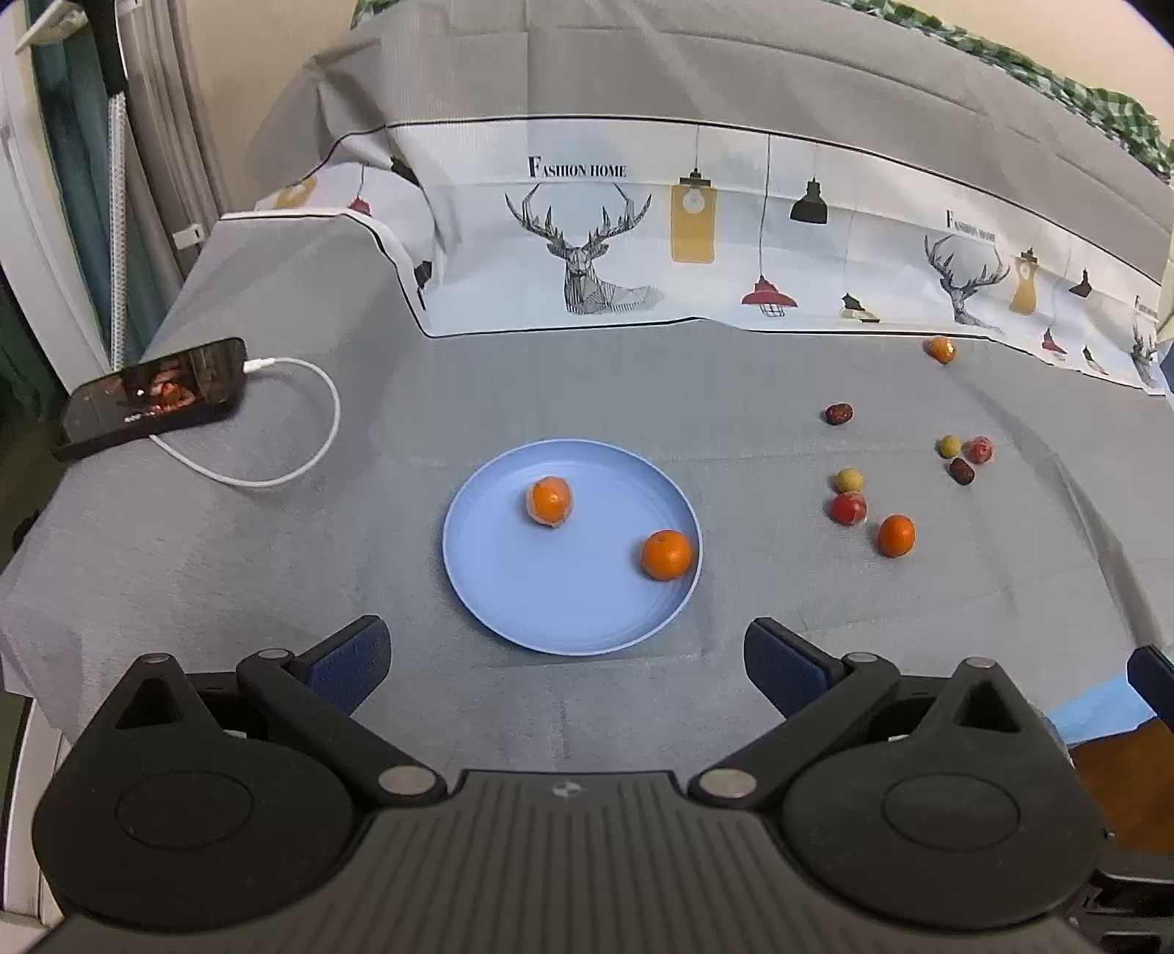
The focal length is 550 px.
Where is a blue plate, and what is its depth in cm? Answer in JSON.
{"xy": [557, 609], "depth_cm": 39.5}
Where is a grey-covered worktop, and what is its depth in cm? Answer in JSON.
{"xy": [366, 557], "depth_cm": 38.8}
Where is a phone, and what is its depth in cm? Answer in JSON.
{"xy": [153, 396], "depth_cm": 28.6}
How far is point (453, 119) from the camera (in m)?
0.549
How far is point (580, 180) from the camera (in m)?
0.620
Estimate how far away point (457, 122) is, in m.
0.552
